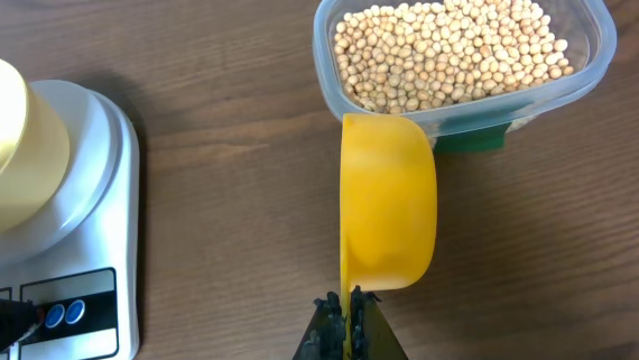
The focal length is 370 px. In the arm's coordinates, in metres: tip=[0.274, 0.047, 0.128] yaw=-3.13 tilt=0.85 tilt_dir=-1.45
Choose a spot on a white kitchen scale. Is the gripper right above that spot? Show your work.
White kitchen scale: pixel (61, 261)
Spot straight below the gripper: (363, 348)
Error right in the image ≈ -0.200 m
Error up in the image ≈ 0.051 m
Image right, in the arm's axes = (cos(yaw), sin(yaw)) = (cos(-3.13), sin(-3.13)) = (-1.000, -0.012)
Image up, in the arm's axes = (-sin(yaw), cos(yaw)) = (0.012, -1.000)
Move = error right × image right + error up × image up = -0.200 × (-1.000, -0.012) + 0.051 × (0.012, -1.000) = (0.201, -0.049) m
Target = tip + move = (0.274, 0.047) + (0.201, -0.049) = (0.475, -0.002) m
Distance to move = √(0.201² + (-0.049)²) = 0.207 m
Lined up (within 0.02 m)? 0.207 ≥ 0.02, so no
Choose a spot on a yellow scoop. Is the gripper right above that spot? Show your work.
Yellow scoop: pixel (389, 194)
Spot straight below the gripper: (363, 348)
Error right in the image ≈ 0.015 m
Error up in the image ≈ 0.039 m
Image right, in the arm's axes = (cos(yaw), sin(yaw)) = (cos(-3.13), sin(-3.13)) = (-1.000, -0.012)
Image up, in the arm's axes = (-sin(yaw), cos(yaw)) = (0.012, -1.000)
Move = error right × image right + error up × image up = 0.015 × (-1.000, -0.012) + 0.039 × (0.012, -1.000) = (-0.015, -0.039) m
Target = tip + move = (0.274, 0.047) + (-0.015, -0.039) = (0.259, 0.008) m
Distance to move = √((-0.015)² + (-0.039)²) = 0.042 m
Lined up (within 0.02 m)? 0.042 ≥ 0.02, so no
